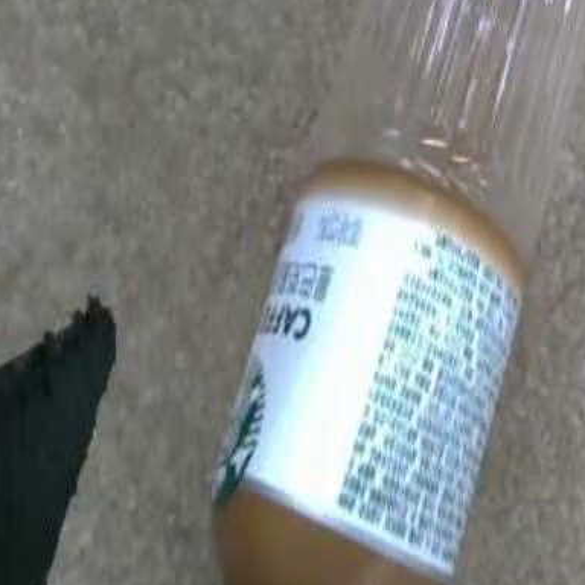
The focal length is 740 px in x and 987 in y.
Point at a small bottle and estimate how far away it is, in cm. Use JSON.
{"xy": [370, 386], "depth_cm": 13.7}
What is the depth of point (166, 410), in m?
0.194
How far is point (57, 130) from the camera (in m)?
0.213
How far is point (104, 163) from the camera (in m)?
0.210
